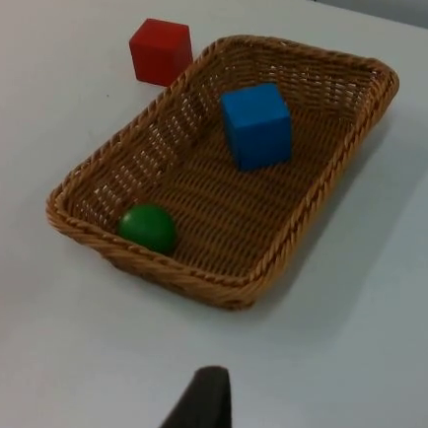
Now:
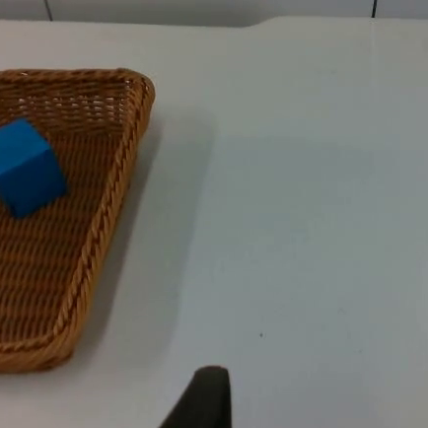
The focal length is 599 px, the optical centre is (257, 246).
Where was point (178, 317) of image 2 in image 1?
[356, 304]
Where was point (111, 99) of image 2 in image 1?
[354, 85]
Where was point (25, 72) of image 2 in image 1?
[284, 42]
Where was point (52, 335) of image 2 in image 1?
[248, 280]
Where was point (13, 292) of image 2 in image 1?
[219, 233]
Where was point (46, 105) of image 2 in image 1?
[293, 77]
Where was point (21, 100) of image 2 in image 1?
[272, 67]
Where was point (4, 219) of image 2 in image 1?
[229, 168]
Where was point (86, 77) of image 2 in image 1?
[338, 59]
